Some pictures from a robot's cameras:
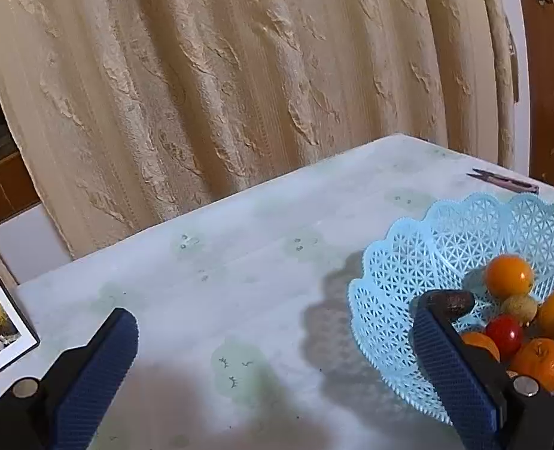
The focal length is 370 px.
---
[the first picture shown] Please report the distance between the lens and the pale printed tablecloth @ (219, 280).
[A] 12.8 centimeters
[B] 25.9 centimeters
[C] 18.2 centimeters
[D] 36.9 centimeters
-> D
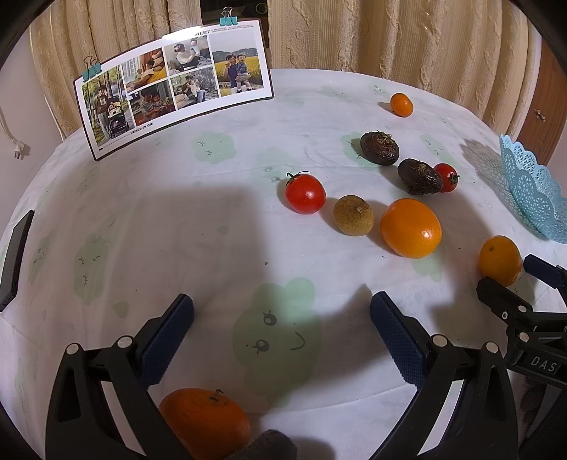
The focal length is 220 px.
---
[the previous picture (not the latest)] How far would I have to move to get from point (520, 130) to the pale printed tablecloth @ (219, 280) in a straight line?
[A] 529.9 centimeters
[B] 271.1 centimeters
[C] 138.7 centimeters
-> C
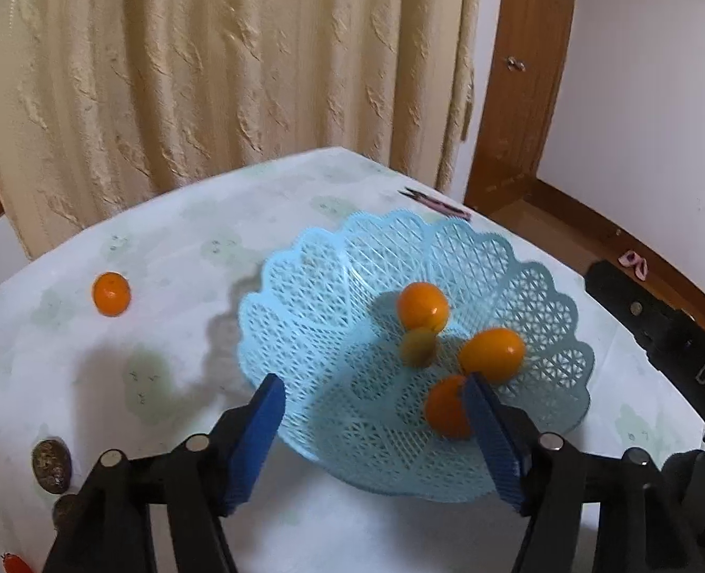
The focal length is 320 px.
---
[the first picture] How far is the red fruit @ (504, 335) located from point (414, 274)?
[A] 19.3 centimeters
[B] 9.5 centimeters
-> B
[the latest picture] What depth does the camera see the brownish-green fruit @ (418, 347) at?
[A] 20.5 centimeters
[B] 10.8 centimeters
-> A
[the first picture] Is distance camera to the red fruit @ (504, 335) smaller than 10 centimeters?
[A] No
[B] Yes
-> A
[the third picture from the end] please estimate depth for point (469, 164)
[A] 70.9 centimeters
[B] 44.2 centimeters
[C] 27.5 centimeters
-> B
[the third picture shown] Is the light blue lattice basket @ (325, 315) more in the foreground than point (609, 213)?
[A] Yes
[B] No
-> A
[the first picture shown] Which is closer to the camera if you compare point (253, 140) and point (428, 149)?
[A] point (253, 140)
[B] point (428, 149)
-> B
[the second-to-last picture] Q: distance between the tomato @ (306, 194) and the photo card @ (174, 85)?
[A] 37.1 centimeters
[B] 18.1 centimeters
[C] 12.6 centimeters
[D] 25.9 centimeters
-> D
